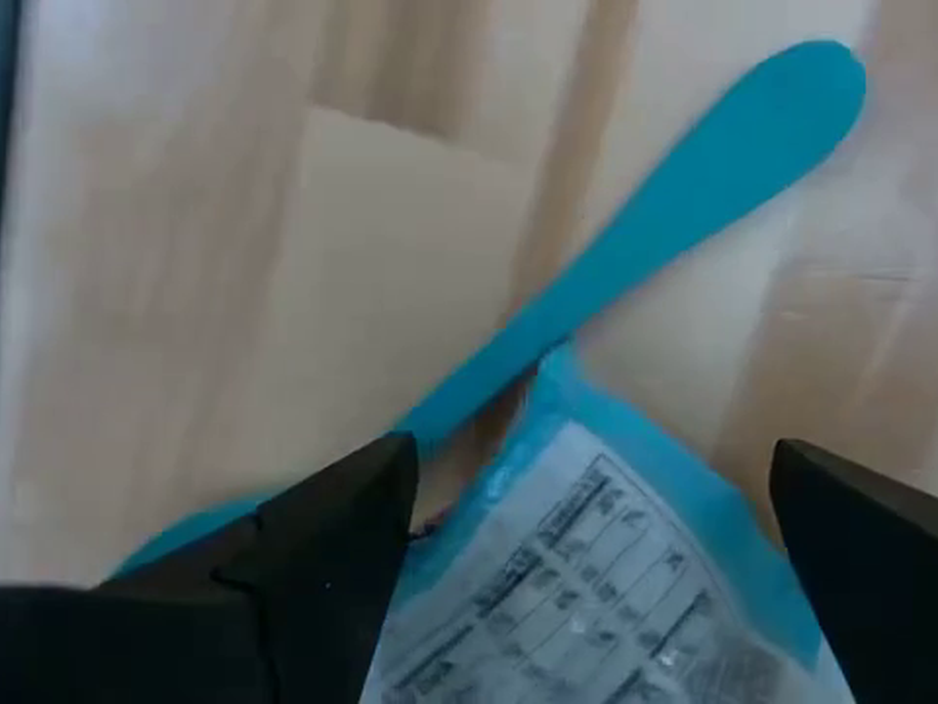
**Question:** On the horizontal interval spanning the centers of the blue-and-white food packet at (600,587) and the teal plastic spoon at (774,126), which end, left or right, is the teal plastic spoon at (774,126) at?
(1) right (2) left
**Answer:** 1

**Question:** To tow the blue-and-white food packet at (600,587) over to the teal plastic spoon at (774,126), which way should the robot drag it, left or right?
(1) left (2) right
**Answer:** 2

